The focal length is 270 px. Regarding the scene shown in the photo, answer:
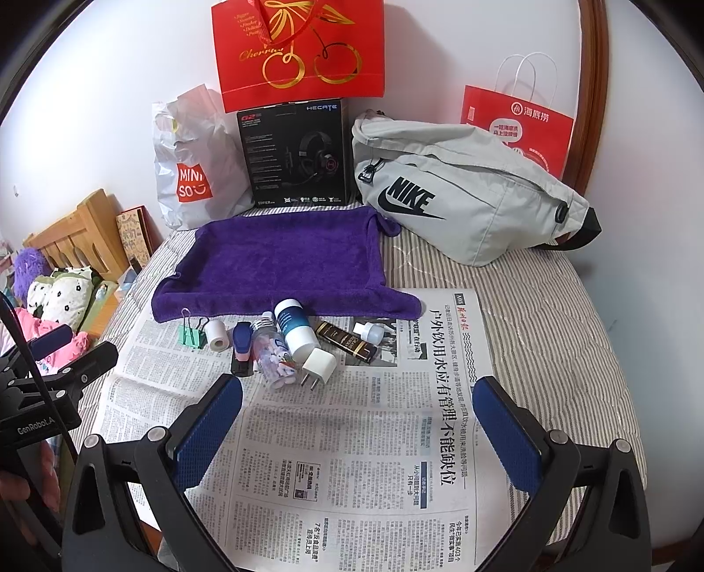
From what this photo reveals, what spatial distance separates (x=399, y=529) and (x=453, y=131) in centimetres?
53.0

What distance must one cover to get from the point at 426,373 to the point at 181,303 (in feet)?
1.17

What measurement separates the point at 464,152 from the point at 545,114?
24.2cm

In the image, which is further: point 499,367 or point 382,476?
point 499,367

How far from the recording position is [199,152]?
38.6cm

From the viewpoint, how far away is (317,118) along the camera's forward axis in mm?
418

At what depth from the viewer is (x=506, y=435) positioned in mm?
76

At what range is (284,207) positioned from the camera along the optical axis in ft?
1.86

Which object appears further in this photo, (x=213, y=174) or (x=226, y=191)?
(x=226, y=191)

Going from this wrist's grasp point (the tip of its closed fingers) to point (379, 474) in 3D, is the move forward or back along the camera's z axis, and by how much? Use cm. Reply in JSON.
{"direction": "forward", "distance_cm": 8.9}

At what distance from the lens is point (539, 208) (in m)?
0.31

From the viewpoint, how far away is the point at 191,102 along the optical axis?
1.077 feet

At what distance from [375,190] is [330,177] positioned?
0.10 meters

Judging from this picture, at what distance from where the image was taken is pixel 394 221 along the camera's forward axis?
0.49 m

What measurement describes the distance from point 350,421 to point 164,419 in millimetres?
226

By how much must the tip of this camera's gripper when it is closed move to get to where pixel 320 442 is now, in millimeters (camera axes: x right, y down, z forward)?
(-38, 106, 111)

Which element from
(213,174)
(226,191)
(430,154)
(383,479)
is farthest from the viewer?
(226,191)

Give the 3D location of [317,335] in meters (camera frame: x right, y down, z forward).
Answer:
(-0.050, 0.045, 0.331)

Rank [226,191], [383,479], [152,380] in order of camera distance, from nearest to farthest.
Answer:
1. [383,479]
2. [152,380]
3. [226,191]

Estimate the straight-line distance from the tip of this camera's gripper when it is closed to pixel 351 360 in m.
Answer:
0.19

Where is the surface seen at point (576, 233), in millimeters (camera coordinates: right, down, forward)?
(415, -125, 380)

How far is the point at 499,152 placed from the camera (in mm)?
314

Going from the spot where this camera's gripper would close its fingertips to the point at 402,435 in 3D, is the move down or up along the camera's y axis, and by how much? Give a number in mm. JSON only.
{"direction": "down", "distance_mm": 99}

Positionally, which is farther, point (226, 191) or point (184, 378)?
point (226, 191)

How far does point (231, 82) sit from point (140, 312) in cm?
46.4

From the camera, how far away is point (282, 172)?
50.6cm

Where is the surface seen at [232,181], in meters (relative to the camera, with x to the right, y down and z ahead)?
(-0.267, -0.252, 0.492)
